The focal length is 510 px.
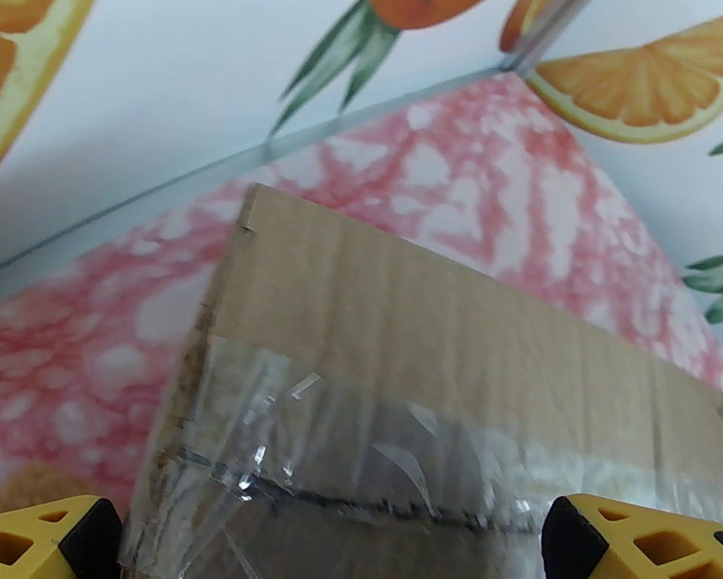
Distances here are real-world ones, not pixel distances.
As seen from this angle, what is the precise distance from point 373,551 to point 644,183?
0.676 metres

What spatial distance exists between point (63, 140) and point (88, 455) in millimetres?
154

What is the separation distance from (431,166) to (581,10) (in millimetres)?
365

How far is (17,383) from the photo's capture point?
0.205m

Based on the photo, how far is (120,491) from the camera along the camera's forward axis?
208 mm

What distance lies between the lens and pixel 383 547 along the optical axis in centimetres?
9.8

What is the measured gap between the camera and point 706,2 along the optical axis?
1.390 feet

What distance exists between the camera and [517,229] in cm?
43.9

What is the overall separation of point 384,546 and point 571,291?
39.4 cm

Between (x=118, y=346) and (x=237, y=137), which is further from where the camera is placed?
(x=237, y=137)

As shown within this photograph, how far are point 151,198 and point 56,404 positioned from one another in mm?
139

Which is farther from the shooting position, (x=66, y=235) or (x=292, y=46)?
(x=292, y=46)

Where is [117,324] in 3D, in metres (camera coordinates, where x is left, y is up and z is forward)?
(0.128, -0.019, 0.246)

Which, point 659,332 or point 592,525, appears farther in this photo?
point 659,332

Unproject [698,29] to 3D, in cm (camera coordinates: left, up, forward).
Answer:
(-42.9, 31.8, 45.3)

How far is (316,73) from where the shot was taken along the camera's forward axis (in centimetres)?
33.6

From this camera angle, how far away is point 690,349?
0.521 metres

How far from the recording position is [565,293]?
0.433m

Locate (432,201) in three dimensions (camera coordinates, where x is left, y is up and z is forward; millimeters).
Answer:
(-57, 70, 402)

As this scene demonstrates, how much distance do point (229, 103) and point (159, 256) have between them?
0.104 meters

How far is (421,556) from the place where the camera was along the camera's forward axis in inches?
3.96

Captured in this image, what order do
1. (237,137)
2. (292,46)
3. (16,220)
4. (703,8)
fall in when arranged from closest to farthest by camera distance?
(16,220) < (292,46) < (237,137) < (703,8)

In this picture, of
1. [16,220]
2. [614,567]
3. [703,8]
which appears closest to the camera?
[614,567]
